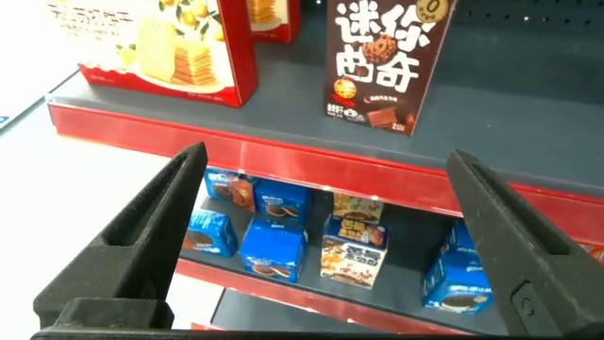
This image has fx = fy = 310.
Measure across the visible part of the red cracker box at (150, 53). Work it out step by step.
True size ≈ 18.4 cm
Opposite edges: (76, 53), (254, 53)
Size in pixels = 254 − 76 = 178 px
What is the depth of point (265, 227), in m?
0.574
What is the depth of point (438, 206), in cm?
27.7
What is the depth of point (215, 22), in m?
0.256
